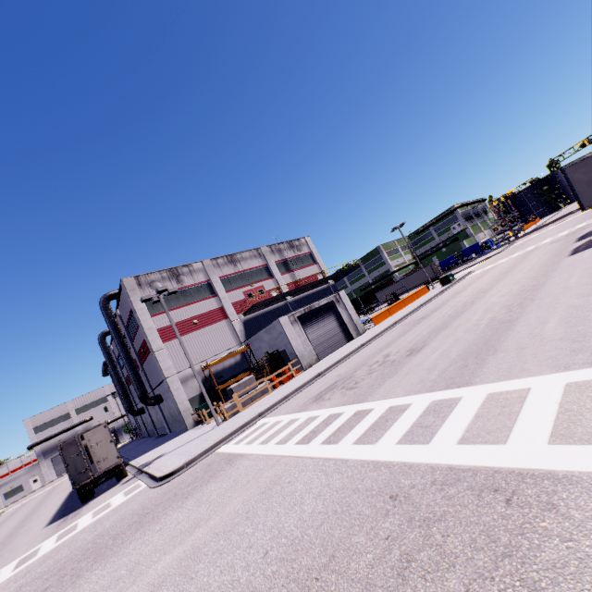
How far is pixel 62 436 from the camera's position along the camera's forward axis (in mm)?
69875

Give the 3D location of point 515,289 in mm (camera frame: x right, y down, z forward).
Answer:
(11330, -358, 15266)

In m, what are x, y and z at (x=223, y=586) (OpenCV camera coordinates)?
(-1.17, 4.68, 4.77)

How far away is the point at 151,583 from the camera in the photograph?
234 inches

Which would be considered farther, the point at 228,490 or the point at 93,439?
the point at 93,439

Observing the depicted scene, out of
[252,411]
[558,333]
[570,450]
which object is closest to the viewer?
[570,450]

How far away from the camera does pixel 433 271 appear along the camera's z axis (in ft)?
190

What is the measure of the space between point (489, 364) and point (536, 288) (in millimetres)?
8078

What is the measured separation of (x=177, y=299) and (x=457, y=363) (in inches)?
1046

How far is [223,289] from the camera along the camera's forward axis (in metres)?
32.3

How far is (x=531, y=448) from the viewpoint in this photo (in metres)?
4.30

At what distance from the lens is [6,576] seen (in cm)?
1158

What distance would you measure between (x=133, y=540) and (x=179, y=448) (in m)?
10.8

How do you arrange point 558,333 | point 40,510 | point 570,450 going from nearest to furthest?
1. point 570,450
2. point 558,333
3. point 40,510

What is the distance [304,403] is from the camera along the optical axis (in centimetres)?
1437

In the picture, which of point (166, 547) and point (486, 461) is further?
point (166, 547)

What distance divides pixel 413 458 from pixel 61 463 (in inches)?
3599

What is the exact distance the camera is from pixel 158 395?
2994 cm

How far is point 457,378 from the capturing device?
26.3ft

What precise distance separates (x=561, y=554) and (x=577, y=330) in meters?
6.32

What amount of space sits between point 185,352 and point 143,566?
14083 mm

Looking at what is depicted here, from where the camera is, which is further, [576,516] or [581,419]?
[581,419]

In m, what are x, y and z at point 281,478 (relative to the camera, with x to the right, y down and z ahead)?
(-0.37, 4.67, 7.56)
